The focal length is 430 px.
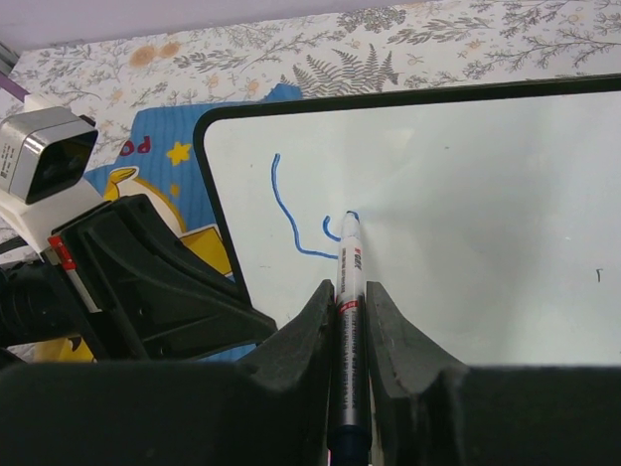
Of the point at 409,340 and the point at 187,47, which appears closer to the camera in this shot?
the point at 409,340

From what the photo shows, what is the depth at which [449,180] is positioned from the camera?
0.179 metres

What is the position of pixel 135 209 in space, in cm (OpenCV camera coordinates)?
(-10.3, -1.4, 26.6)

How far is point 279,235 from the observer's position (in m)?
0.228

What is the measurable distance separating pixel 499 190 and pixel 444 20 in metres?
0.356

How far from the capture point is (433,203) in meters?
0.187

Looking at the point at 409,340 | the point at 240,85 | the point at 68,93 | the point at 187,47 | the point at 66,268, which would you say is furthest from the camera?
the point at 68,93

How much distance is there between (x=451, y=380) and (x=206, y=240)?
0.391 metres

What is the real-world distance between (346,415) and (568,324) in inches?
6.15

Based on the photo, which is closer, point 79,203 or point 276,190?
point 276,190

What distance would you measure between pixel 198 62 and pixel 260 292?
0.402 meters

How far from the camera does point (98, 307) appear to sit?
0.250 metres

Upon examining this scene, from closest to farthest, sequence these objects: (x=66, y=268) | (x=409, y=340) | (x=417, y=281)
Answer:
(x=409, y=340)
(x=417, y=281)
(x=66, y=268)

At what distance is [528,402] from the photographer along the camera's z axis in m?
0.030

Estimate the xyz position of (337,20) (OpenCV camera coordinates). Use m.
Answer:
(0.032, -0.250, 0.506)

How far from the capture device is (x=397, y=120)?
0.573 feet

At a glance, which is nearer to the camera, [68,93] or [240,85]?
[240,85]

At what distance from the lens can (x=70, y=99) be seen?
1.985ft

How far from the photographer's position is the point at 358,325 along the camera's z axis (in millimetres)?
117

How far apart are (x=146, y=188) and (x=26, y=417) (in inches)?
17.62

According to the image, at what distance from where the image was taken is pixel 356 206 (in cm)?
20.2

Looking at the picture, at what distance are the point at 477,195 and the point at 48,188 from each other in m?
0.219

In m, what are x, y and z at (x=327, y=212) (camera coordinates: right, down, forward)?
(0.009, -0.010, 0.210)
